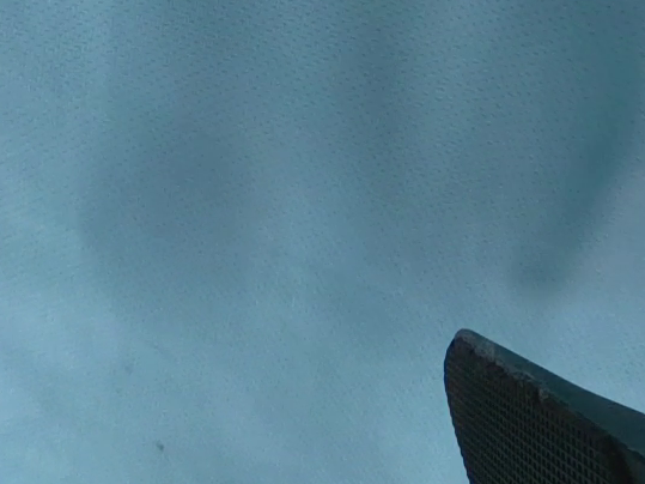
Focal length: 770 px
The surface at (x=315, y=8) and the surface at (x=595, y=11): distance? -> about 5.1 centimeters
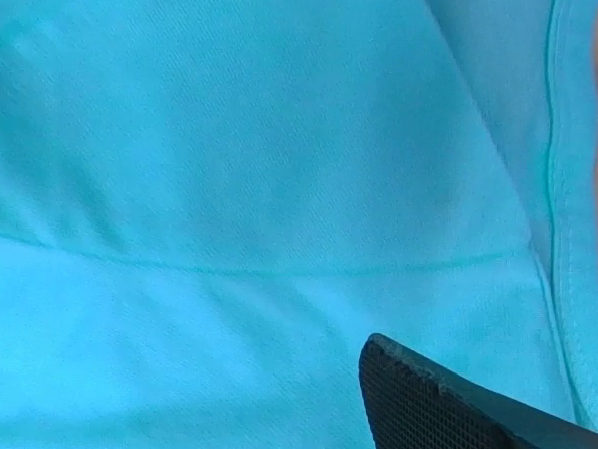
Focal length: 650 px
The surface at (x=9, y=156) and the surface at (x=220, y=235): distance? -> about 8.2 centimeters
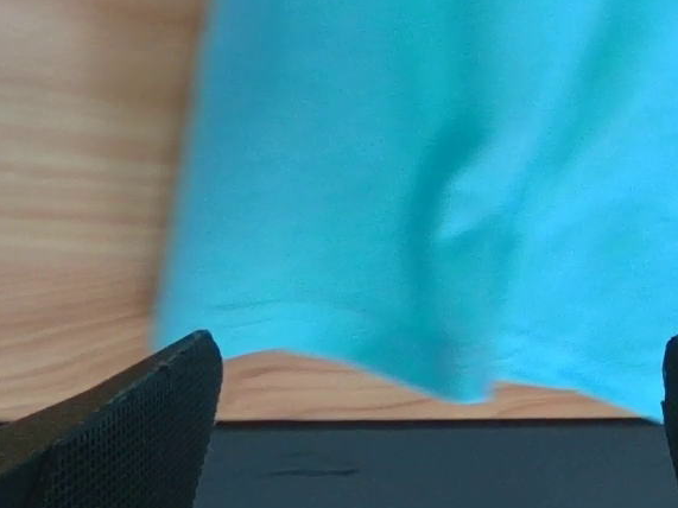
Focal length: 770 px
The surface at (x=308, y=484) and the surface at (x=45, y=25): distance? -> about 16.2 centimeters
